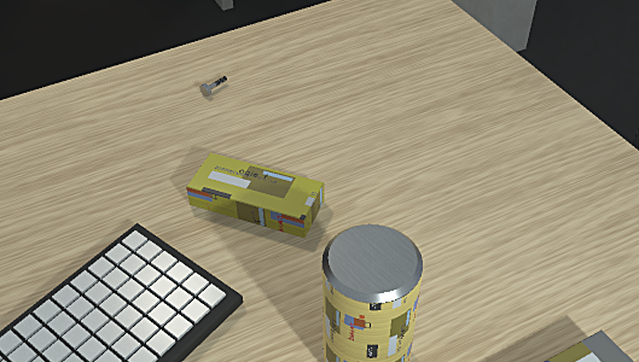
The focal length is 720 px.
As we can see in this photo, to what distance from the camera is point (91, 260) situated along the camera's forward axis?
0.61 metres

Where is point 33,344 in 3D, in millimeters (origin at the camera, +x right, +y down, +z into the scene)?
(-224, 128, 552)

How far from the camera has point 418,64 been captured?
829 mm

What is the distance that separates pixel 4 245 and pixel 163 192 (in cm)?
15.3

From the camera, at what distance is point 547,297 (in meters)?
0.60

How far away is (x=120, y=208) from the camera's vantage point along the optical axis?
2.222ft

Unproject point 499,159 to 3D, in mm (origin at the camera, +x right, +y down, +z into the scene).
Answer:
(175, -21, 717)

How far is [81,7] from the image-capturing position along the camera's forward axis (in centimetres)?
268.2

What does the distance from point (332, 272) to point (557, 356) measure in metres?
0.18

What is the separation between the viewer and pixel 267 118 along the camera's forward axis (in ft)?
2.51

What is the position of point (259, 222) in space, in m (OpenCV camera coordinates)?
(-0.055, 0.038, 0.657)

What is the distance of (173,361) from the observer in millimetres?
547

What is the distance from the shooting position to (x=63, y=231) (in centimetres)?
65.7

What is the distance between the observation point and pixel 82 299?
58.2 centimetres
